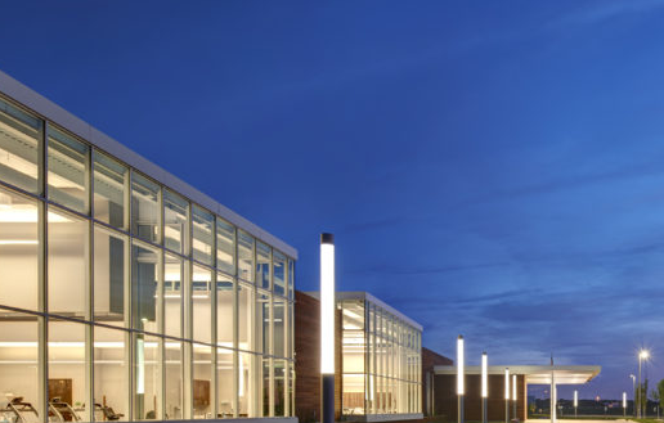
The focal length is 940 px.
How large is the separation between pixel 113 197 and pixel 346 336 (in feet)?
106

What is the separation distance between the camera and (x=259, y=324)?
111 feet

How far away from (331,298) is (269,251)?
20.8 m

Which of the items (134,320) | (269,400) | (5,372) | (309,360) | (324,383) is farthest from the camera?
(309,360)

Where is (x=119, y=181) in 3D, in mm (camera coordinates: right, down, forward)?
(-5434, -750, 24823)

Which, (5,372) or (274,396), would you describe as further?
(274,396)

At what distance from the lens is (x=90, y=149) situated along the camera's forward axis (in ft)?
75.5

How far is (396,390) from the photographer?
2415 inches

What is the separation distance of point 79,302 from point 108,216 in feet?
13.1

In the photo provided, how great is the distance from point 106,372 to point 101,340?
13.5 feet

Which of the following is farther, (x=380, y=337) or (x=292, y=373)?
(x=380, y=337)

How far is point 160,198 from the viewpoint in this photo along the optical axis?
26842 millimetres

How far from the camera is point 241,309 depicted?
106 ft

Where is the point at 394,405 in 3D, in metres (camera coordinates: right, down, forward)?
(4.01, 12.46, 60.16)

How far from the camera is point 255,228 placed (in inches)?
1352

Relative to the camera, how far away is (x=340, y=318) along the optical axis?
164 ft

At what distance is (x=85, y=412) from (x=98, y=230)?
4297 millimetres

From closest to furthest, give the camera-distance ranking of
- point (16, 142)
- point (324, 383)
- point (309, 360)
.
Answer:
point (324, 383) < point (16, 142) < point (309, 360)

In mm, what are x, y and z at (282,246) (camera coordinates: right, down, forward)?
(-1945, 1393, 37858)

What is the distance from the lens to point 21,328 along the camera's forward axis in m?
28.0

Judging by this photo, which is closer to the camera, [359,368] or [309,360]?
[309,360]

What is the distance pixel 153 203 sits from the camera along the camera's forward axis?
26744mm

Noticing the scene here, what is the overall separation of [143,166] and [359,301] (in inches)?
1080
